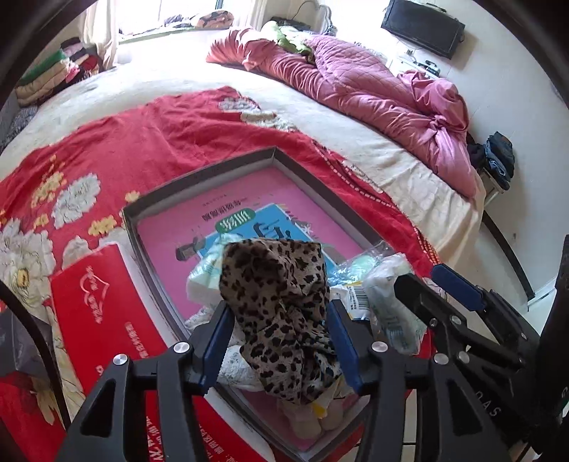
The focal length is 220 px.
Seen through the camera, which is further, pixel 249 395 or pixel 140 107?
pixel 140 107

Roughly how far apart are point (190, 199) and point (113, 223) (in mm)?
107

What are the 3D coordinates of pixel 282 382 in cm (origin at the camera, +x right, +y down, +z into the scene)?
(0.0, 7.3, 10.4)

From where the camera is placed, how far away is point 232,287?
105 mm

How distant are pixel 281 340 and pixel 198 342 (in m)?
0.05

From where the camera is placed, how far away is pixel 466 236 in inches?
13.99

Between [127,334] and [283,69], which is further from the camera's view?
[283,69]

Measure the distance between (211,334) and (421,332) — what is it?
157 millimetres

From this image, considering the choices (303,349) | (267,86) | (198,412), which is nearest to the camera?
(198,412)

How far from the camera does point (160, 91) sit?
0.45 m

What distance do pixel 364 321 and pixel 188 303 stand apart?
151 millimetres

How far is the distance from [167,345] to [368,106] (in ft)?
2.19

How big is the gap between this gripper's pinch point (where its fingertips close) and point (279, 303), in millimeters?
20

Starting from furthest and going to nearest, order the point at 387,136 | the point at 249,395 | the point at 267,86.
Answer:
1. the point at 267,86
2. the point at 387,136
3. the point at 249,395

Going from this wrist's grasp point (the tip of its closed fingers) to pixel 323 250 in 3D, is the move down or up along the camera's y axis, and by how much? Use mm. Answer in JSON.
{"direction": "up", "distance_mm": 33}

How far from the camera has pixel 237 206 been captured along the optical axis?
0.25m

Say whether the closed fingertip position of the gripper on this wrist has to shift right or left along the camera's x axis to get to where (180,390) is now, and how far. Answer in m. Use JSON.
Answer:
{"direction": "left", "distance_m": 0.032}

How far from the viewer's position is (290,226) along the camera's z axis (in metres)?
0.26

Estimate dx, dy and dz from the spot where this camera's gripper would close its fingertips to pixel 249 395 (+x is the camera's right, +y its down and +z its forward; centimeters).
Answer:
(-2.6, 8.1, 1.3)

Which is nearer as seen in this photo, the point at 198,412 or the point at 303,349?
the point at 198,412

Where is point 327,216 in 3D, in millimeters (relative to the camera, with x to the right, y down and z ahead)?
(59, -41, 277)

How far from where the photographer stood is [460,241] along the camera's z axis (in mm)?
337

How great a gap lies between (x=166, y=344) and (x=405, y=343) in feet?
0.53

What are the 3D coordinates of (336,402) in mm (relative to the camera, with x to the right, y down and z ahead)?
(42, 119, 135)

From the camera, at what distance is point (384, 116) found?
476 millimetres

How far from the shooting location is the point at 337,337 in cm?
9.3

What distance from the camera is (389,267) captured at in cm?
15.1
